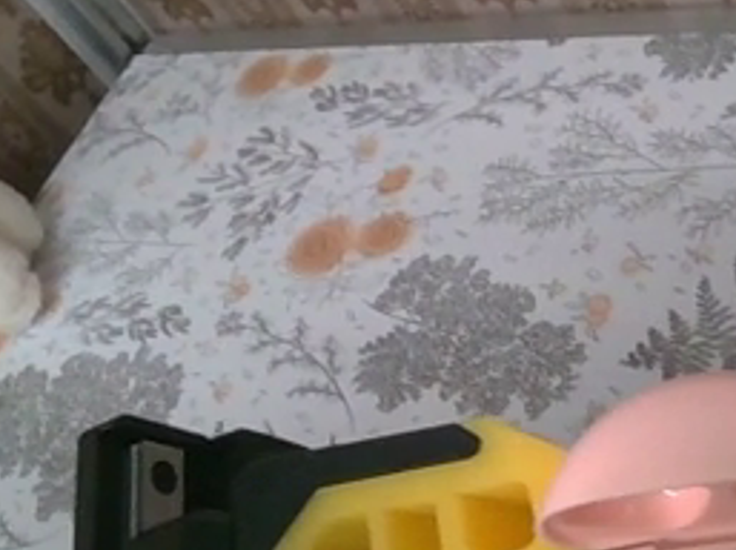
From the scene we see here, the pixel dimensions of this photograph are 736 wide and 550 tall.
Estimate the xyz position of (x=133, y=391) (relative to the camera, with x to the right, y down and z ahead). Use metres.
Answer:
(-0.127, 0.063, 0.629)

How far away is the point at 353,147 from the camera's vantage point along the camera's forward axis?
0.659 metres

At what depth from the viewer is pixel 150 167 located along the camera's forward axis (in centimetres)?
75.6

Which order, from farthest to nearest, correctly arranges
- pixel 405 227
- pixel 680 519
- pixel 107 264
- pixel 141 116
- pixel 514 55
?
pixel 141 116, pixel 107 264, pixel 514 55, pixel 405 227, pixel 680 519

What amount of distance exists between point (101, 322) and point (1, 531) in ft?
0.432

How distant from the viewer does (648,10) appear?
24.62 inches

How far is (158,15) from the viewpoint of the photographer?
34.92 inches

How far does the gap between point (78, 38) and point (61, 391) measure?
0.347 meters

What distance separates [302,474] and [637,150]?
41.3cm

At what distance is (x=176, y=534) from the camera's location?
180 mm

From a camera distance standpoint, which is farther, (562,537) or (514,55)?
(514,55)

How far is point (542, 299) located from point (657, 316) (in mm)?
59

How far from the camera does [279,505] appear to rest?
172 millimetres

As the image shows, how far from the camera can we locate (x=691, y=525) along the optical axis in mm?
139

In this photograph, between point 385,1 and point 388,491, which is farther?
point 385,1

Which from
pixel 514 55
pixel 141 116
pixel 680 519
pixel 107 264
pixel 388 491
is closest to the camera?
pixel 680 519

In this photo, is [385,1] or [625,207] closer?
[625,207]

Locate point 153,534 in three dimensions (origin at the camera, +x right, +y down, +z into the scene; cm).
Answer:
(-3.4, 4.2, 18.5)

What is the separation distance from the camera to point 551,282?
0.524 metres

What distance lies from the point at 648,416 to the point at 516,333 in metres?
0.384

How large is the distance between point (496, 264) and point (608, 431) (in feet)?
1.359

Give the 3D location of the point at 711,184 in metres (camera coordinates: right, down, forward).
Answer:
(0.161, -0.042, 0.510)

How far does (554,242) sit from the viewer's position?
0.538 meters
